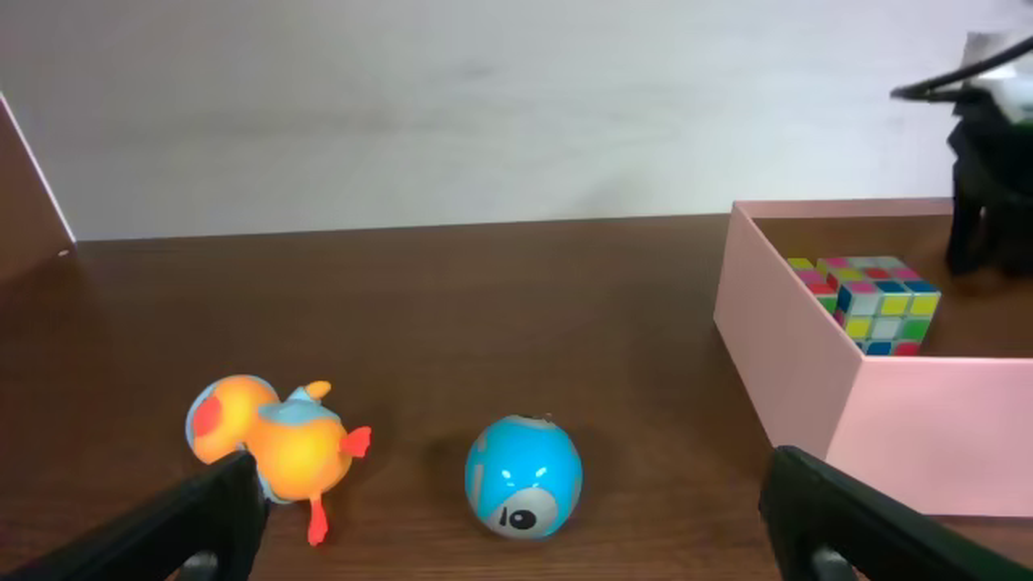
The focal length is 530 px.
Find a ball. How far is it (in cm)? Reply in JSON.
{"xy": [523, 473], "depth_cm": 24.1}
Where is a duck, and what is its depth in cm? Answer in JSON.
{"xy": [275, 444], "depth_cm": 27.0}
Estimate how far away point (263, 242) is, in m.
0.606
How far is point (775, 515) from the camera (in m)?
0.092
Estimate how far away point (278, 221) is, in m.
0.622
